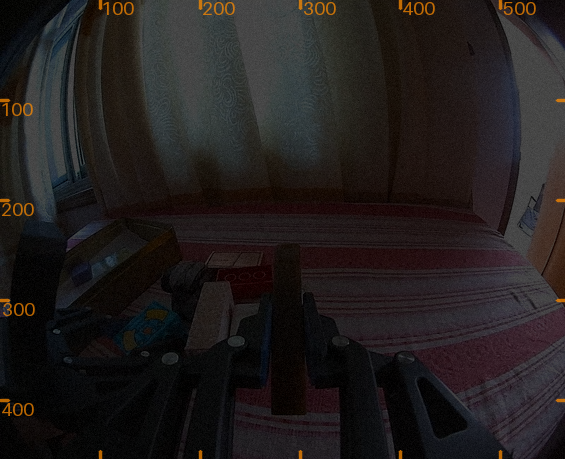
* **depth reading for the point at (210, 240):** 349 mm
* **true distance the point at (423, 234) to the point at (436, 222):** 79 mm
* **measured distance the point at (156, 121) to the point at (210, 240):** 304 mm
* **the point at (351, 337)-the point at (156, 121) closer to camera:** The point at (351, 337)
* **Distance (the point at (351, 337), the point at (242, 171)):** 378 mm
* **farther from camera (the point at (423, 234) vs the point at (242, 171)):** The point at (242, 171)
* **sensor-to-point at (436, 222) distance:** 360 mm
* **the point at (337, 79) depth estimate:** 333 mm
